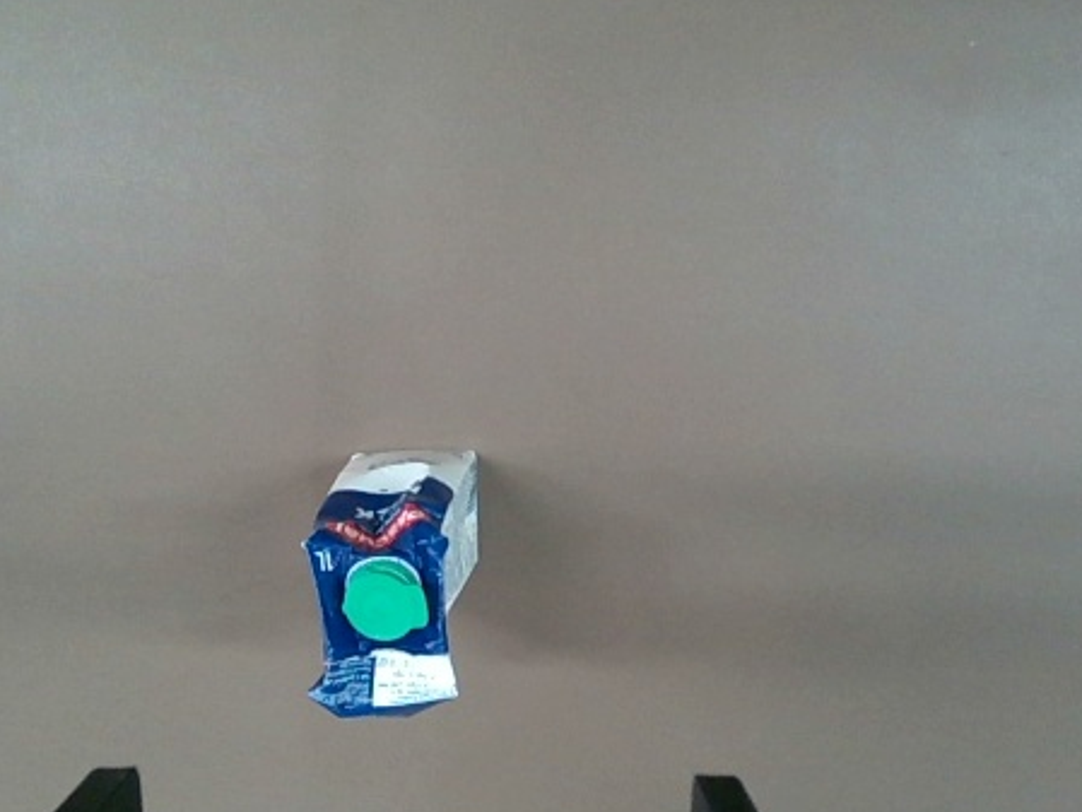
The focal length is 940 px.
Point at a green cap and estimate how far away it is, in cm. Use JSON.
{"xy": [381, 598], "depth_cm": 37.4}
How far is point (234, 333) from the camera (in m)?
0.548
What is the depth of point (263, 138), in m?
0.526
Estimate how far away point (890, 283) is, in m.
0.532
